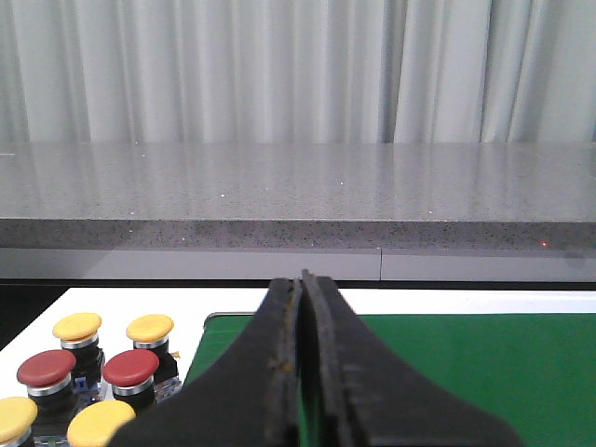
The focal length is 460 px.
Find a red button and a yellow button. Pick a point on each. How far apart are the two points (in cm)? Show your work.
Red button: at (133, 367), depth ~ 33.1 cm
Yellow button: at (91, 428), depth ~ 27.4 cm
Offset across the image ~ 1.7 cm
Depth offset = 33.1 - 27.4 = 5.7 cm
Total distance = sqrt(offset across the image**2 + depth offset**2) = sqrt(1.7**2 + 5.7**2) = 5.9 cm
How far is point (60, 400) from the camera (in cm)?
33.3
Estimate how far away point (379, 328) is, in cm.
38.4
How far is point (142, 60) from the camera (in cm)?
102.3
